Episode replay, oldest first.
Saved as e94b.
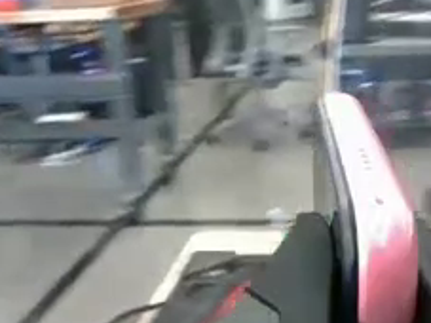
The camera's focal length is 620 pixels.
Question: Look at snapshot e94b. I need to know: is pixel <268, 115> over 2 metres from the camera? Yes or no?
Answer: yes

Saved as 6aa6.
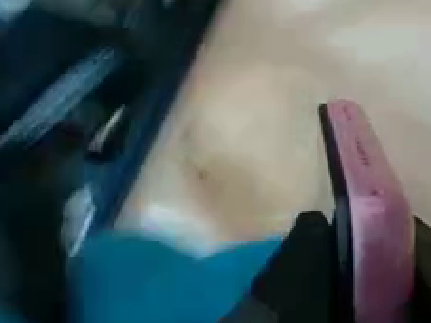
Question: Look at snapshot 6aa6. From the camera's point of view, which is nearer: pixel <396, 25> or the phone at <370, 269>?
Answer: phone at <370, 269>

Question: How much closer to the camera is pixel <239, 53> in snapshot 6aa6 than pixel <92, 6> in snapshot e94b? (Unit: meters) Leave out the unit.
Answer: 2.65

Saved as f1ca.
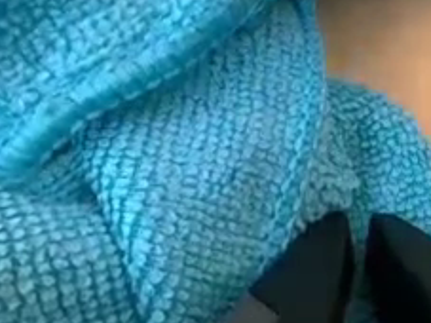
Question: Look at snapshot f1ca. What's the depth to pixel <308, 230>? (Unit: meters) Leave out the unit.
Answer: 0.09

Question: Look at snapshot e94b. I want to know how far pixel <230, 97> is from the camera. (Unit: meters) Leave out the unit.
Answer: 5.17

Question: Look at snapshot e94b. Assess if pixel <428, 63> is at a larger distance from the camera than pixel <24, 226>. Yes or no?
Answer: no

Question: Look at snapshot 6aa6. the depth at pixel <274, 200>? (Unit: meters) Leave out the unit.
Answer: 0.38

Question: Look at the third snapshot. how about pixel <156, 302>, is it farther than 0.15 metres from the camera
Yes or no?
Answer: no

